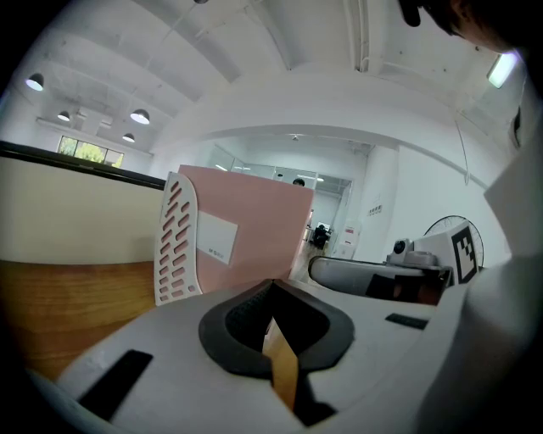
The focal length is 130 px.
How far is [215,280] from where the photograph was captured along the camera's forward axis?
153 mm

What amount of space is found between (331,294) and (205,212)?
0.167m

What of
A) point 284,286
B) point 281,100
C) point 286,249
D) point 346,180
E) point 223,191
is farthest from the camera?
point 346,180

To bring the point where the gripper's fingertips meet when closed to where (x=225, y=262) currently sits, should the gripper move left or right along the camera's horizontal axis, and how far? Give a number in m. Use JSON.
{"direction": "left", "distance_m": 0.066}

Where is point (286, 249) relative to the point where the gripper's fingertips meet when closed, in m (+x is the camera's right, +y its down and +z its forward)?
(0.007, -0.018, 0.023)

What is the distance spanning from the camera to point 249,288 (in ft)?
0.292

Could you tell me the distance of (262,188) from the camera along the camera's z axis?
141mm

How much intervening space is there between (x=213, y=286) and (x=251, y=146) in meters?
4.322

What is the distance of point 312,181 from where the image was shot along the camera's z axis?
128.43 inches

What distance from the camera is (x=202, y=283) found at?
15.9 cm

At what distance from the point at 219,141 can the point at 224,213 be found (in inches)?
143.95

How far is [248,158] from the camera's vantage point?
379.8 centimetres

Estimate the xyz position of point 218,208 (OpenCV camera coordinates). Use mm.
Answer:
(-68, -10, 156)

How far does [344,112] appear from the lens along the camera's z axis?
3.799 feet

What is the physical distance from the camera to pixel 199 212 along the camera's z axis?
16.4 centimetres

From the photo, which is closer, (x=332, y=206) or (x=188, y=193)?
(x=188, y=193)

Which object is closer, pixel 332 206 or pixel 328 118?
pixel 328 118

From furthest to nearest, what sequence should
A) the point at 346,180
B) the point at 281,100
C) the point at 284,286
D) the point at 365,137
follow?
1. the point at 346,180
2. the point at 281,100
3. the point at 365,137
4. the point at 284,286

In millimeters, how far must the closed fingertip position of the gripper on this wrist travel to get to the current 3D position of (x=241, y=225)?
70

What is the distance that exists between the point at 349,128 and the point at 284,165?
232.9 centimetres

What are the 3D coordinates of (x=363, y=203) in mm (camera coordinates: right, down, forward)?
(1891, -254, 2318)

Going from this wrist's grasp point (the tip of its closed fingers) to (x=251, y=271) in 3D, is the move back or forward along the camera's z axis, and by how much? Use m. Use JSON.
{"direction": "forward", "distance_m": 0.032}

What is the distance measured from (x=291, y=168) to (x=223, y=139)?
198.6cm

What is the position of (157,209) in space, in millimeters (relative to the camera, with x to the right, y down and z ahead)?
(-397, -22, 357)

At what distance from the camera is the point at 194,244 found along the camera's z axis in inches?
6.42

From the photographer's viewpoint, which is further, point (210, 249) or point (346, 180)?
point (346, 180)

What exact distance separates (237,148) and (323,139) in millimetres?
2467
